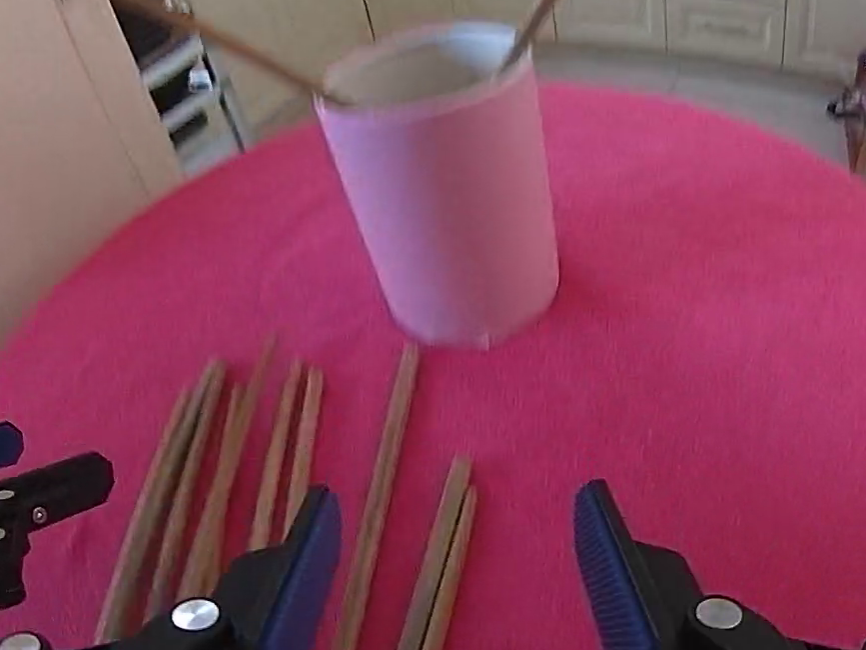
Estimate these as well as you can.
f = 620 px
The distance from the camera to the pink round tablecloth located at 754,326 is 233 millimetres.
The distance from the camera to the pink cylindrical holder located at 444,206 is 208 millimetres.
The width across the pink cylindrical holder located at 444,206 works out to 74 millimetres.
